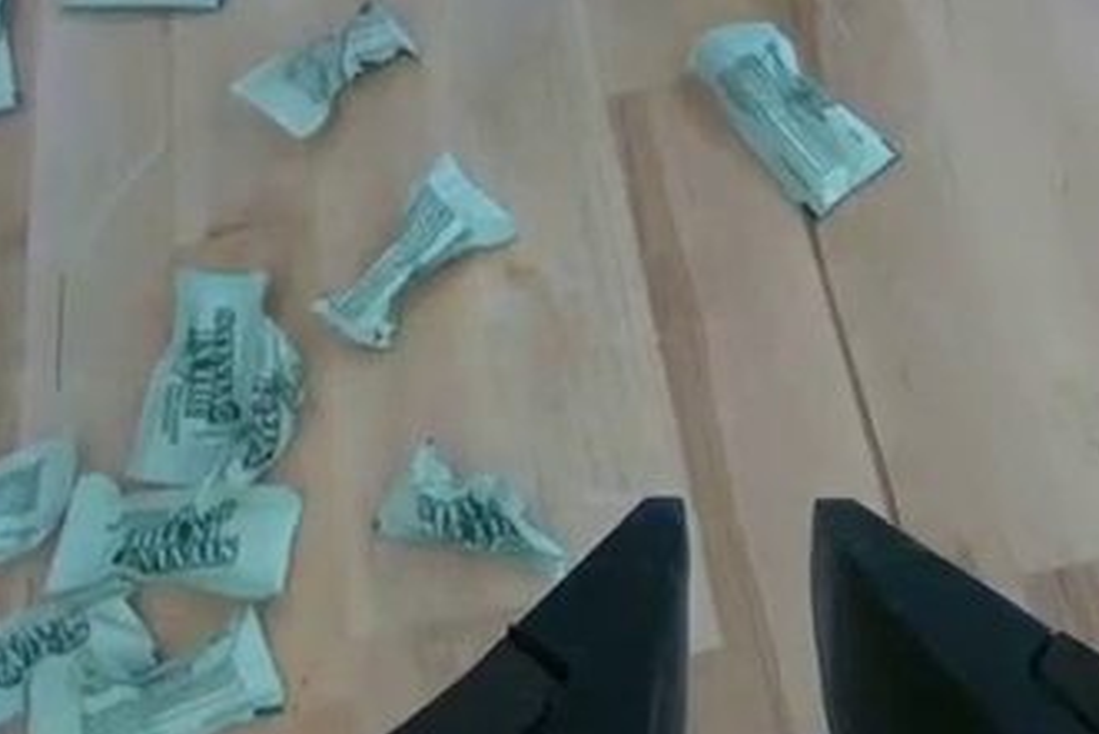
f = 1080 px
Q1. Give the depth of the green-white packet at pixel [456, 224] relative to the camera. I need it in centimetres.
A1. 28.6

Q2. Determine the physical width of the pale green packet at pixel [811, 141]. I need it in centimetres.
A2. 2.3

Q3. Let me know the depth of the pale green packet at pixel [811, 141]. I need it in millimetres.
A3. 285

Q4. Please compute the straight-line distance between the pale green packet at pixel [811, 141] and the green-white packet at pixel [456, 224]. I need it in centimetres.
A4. 9.6

